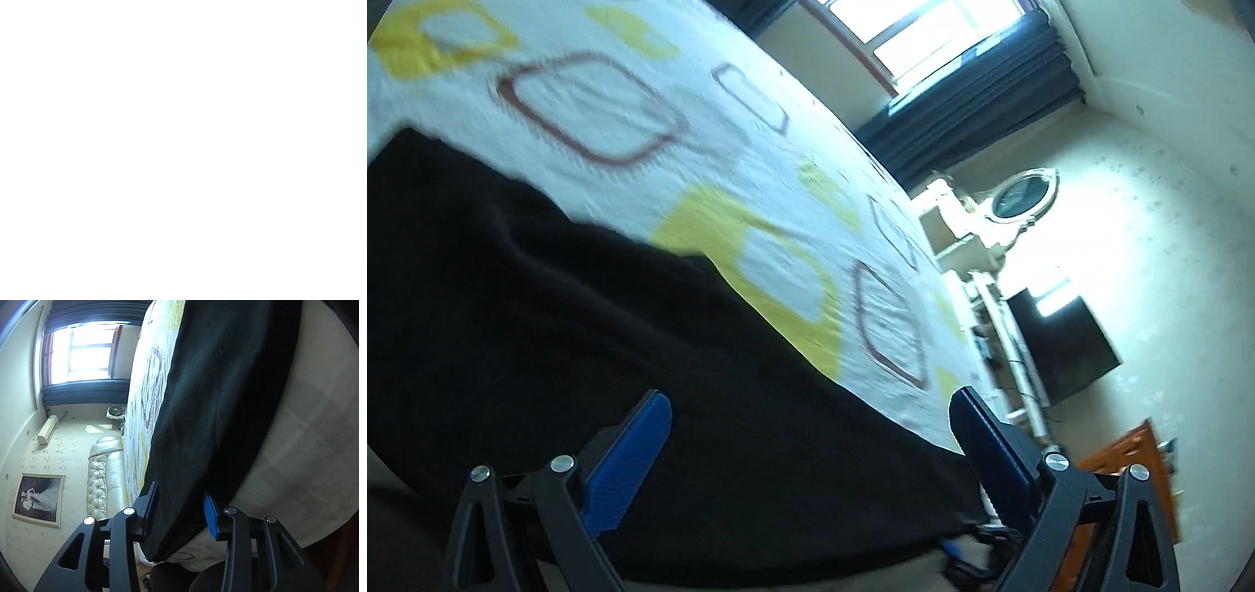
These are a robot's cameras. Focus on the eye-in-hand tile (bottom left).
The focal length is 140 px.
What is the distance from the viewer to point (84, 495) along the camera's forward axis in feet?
5.23

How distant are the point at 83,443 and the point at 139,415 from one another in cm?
251.8

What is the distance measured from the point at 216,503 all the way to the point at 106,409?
364.2 centimetres

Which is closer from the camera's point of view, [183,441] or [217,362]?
[217,362]

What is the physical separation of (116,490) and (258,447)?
1.72 m

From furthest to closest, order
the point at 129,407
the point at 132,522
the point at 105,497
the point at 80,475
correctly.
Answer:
1. the point at 80,475
2. the point at 105,497
3. the point at 129,407
4. the point at 132,522

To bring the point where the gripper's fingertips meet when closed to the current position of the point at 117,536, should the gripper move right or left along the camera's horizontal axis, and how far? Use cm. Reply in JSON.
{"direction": "left", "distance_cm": 3.3}

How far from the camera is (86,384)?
2.41 meters

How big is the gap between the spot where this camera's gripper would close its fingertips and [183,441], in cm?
4.8

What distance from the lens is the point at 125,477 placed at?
162.9 centimetres

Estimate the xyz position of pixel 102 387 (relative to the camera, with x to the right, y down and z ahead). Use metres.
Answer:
(-1.858, -1.502, 2.651)

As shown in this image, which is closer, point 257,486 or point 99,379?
point 257,486

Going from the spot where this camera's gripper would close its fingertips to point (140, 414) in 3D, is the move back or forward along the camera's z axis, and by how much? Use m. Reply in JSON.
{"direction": "forward", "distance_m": 0.354}

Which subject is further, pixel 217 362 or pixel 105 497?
pixel 105 497

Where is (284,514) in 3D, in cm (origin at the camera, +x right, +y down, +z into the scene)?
(6.8, 4.2, 6.4)

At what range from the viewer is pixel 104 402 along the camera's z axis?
2943 millimetres

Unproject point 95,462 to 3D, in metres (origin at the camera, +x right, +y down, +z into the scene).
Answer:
(-1.279, 0.174, 1.782)

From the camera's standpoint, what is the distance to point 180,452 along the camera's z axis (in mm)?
147

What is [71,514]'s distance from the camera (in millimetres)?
1329

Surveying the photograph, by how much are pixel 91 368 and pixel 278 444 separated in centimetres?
386.8

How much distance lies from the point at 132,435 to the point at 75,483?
69.69 inches

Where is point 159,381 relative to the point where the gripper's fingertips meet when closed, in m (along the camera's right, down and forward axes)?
(-0.044, -0.178, 0.128)

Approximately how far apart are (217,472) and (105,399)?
11.832ft

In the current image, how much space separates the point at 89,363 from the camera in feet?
7.62

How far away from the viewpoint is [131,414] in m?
0.88

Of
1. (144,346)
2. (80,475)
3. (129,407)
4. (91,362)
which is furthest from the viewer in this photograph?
(91,362)

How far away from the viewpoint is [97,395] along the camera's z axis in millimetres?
2728
